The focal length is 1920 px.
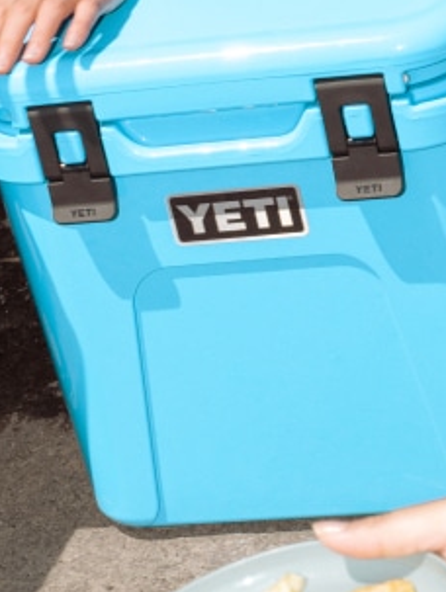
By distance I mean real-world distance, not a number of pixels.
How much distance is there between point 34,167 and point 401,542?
62cm

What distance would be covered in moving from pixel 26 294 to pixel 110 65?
0.86 m

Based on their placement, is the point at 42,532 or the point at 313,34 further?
the point at 42,532

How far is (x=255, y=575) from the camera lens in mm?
1791

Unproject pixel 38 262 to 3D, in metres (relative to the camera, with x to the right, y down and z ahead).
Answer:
(-0.19, -0.03, 2.02)

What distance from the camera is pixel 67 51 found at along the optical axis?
1875 mm

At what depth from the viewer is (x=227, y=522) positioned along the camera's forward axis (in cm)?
218

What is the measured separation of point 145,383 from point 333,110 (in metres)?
0.42

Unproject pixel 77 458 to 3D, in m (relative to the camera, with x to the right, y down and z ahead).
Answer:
(-0.18, 0.20, 2.35)

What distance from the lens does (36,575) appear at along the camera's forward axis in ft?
7.16

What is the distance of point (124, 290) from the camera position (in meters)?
2.00

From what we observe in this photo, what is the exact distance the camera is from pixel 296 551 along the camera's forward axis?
178 centimetres

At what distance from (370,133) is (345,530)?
1.58ft

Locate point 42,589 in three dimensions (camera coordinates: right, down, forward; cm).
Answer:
(-20, 33, 216)

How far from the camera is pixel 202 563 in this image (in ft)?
7.03

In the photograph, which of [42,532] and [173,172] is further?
[42,532]

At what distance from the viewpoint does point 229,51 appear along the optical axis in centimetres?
180

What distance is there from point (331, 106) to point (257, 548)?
58 cm

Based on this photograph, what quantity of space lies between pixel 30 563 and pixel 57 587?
57mm

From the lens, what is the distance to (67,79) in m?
1.85
